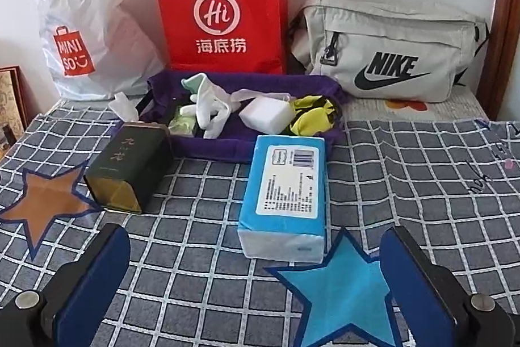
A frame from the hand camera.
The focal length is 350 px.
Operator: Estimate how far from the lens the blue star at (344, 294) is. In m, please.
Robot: 0.331 metres.
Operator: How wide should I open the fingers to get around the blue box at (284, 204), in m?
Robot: 0.090 metres.
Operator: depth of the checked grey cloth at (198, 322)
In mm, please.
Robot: 319 millimetres.
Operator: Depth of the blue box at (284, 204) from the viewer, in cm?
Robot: 37.0 centimetres.
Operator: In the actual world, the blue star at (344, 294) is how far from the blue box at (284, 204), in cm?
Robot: 11.8 centimetres.
